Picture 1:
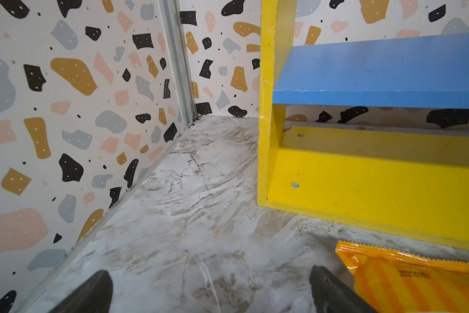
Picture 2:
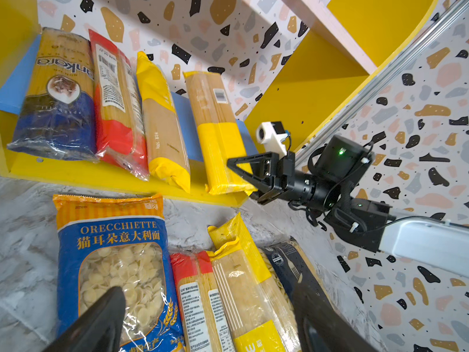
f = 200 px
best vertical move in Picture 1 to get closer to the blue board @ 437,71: up
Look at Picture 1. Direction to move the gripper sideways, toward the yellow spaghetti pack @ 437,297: right.
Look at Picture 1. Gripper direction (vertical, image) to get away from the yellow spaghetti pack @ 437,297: up.
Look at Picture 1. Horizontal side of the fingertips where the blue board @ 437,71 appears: right
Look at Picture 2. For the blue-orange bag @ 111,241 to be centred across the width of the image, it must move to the right.
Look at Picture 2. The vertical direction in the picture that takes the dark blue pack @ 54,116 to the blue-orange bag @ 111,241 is down.
